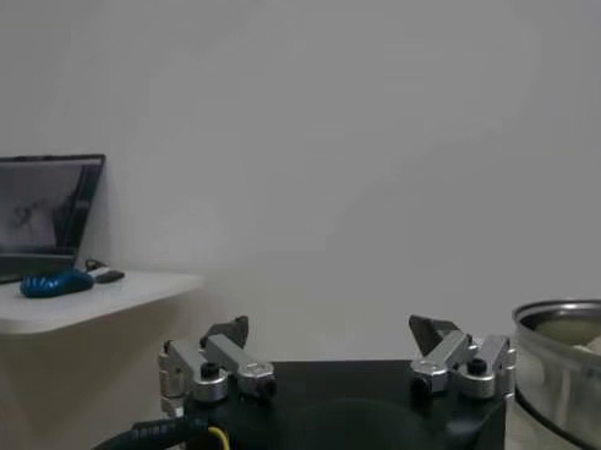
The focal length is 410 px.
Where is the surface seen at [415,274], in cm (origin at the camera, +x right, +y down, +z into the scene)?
(18.0, 7.8, 62.8)

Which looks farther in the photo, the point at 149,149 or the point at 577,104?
the point at 149,149

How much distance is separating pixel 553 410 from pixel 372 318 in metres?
0.343

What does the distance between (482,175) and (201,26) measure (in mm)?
527

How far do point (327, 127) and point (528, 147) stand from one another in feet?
1.000

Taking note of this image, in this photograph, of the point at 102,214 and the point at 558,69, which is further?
the point at 102,214

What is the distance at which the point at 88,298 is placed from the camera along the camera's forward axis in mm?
463

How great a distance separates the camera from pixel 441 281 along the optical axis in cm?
62.1

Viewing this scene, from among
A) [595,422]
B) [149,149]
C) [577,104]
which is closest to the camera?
[595,422]

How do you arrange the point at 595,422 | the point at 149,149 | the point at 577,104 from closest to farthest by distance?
the point at 595,422 → the point at 577,104 → the point at 149,149

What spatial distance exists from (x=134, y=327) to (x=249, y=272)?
0.232 meters

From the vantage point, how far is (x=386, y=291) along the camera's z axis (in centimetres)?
63.6

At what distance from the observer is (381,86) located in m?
0.638

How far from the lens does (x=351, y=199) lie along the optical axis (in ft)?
2.117

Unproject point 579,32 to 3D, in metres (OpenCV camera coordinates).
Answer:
(0.409, -0.282, 0.584)

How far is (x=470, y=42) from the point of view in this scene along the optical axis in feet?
2.011

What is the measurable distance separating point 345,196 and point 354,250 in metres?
0.087

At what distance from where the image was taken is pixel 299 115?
2.173ft

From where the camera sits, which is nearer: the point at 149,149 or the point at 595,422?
the point at 595,422

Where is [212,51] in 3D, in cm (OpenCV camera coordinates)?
(-15.0, -29.4, 69.2)

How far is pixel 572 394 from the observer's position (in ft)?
0.961

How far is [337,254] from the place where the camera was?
650 mm

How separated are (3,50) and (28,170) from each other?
0.806 feet
